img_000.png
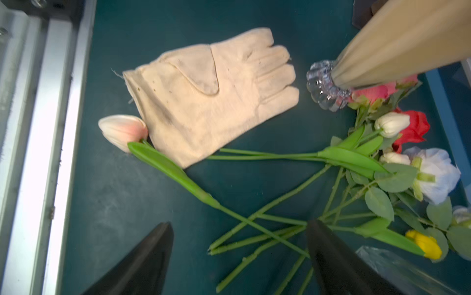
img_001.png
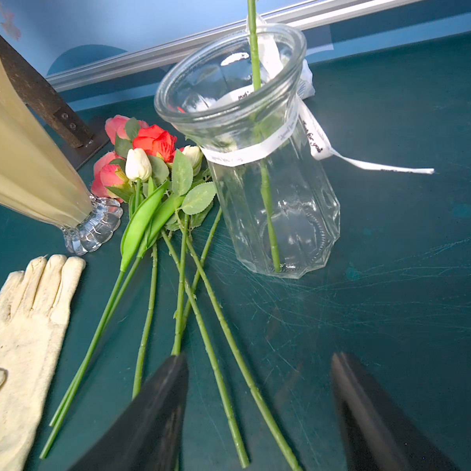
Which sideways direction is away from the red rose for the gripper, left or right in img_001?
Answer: Right
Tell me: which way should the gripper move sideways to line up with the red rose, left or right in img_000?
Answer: Right
